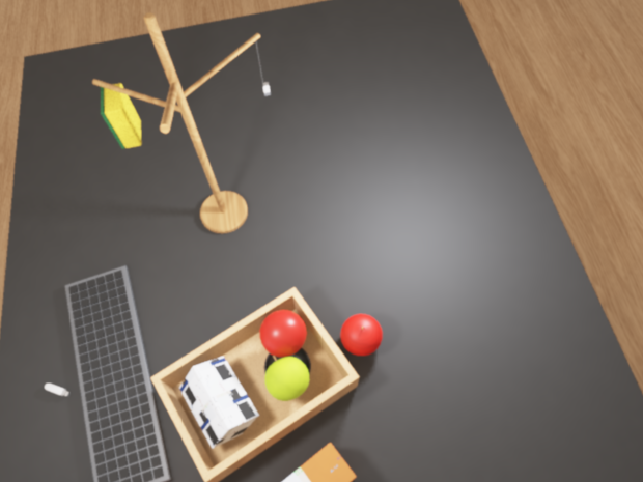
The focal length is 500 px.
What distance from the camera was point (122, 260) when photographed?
40.76 inches

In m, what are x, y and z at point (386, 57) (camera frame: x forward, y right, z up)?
(1.282, 0.159, 0.455)

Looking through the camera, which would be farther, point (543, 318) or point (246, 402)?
point (543, 318)

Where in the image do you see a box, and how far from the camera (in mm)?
[218, 401], 805 mm

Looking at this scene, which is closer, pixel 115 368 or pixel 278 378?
pixel 278 378

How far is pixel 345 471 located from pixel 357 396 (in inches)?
6.01

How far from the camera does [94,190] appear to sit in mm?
1121

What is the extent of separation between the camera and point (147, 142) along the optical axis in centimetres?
118.1

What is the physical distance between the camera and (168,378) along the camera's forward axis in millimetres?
862

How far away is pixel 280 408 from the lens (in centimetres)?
88.5

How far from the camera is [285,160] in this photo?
1145mm

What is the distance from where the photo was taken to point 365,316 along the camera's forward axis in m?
0.905

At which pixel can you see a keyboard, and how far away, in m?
[115, 388], 0.893 m

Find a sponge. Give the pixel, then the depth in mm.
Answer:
(120, 117), 816 mm

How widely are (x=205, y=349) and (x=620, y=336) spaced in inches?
56.70

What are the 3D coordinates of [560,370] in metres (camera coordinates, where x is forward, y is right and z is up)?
(0.913, 0.426, -0.233)

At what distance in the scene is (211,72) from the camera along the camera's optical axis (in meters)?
0.783

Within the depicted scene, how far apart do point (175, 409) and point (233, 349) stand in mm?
163

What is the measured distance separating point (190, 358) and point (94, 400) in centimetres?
20.7
